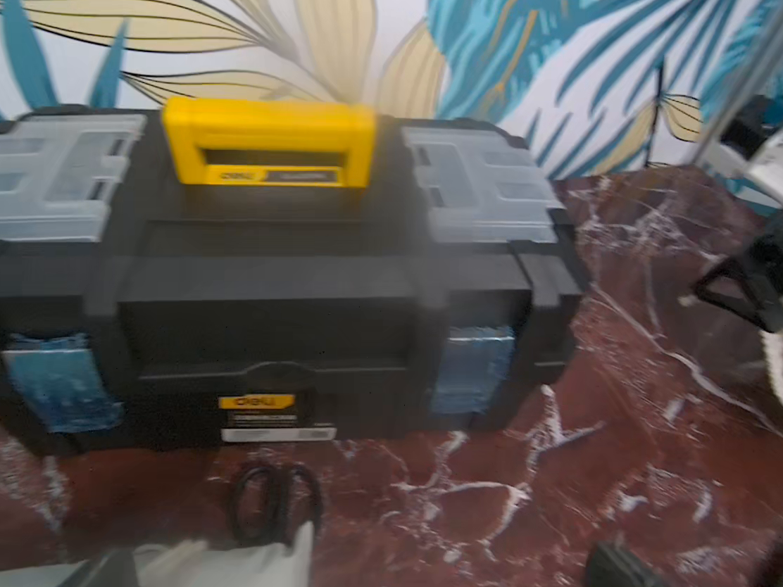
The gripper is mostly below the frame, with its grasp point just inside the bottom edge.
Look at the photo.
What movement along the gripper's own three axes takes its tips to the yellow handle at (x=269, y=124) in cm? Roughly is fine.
5 cm to the left / 5 cm up / 22 cm forward.
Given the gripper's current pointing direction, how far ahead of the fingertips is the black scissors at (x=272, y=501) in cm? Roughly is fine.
19 cm.
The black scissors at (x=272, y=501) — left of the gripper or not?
Yes.
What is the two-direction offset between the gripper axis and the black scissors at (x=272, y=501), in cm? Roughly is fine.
6 cm to the left / 20 cm down.
